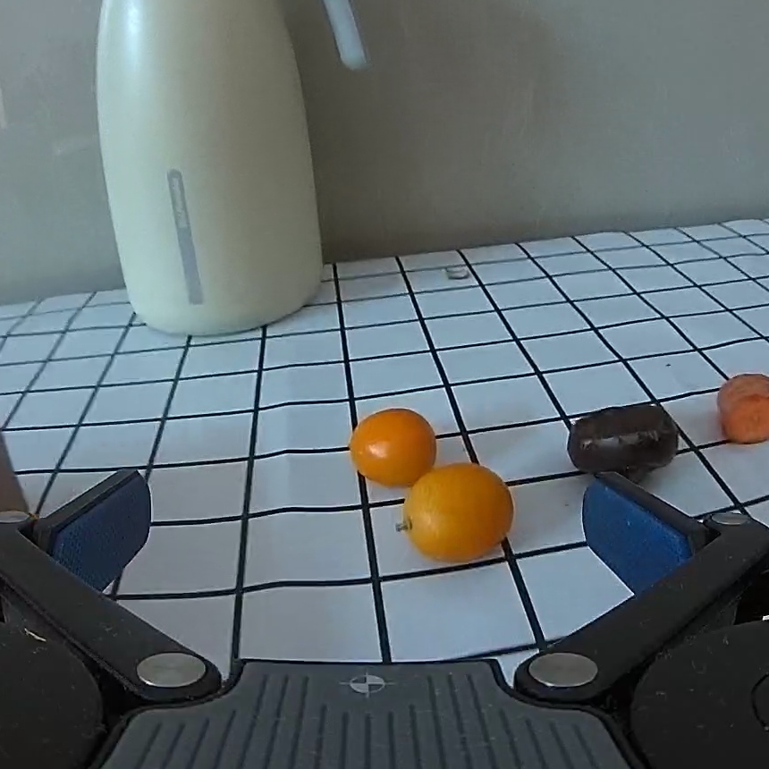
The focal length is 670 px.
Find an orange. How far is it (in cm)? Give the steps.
Location: (455, 508)
Opposite edges: (417, 547), (498, 476)
Size in the image = √((498 - 417)² + (547 - 476)²) = 108 px
True size ≈ 3.6 cm
Distance from the camera = focal length × true size / size in the image = 670 × 3.6 / 108 = 22.3 cm
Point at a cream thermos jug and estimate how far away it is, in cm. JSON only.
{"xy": [197, 76], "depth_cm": 34.4}
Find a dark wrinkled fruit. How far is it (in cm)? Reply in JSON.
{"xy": [624, 439], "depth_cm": 23.0}
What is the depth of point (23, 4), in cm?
42.5
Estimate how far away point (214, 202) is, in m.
0.37
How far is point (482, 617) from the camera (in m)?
0.20
